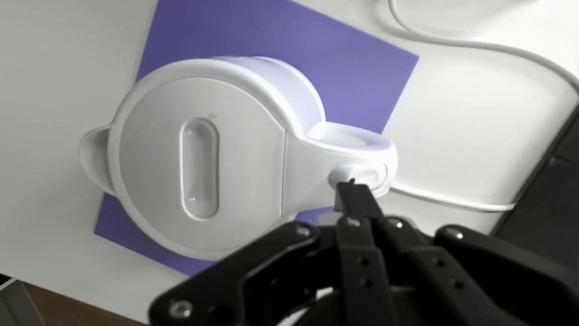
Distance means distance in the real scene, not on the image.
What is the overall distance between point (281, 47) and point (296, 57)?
0.060 ft

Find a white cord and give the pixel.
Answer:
(485, 46)

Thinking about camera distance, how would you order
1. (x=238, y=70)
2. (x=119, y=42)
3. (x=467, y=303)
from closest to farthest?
(x=467, y=303), (x=238, y=70), (x=119, y=42)

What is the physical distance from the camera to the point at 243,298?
3.65 inches

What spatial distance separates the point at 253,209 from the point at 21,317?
5.280 feet

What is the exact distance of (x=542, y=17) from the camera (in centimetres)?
33.1

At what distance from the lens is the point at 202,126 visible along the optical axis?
20.8 centimetres

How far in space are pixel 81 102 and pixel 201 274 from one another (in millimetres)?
383

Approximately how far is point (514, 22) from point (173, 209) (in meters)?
0.34

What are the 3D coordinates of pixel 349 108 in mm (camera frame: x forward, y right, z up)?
(371, 61, 56)

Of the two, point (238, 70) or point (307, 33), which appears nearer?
point (238, 70)

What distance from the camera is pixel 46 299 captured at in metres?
1.44

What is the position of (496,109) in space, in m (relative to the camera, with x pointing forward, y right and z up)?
(0.354, 0.200, 0.052)

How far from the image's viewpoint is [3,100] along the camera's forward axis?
41.5 centimetres

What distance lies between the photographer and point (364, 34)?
0.35 m

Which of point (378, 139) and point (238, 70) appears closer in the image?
point (238, 70)

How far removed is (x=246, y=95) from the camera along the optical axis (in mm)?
201

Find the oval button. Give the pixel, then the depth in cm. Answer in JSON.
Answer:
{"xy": [369, 175], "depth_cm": 21.7}

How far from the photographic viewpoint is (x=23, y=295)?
1388mm
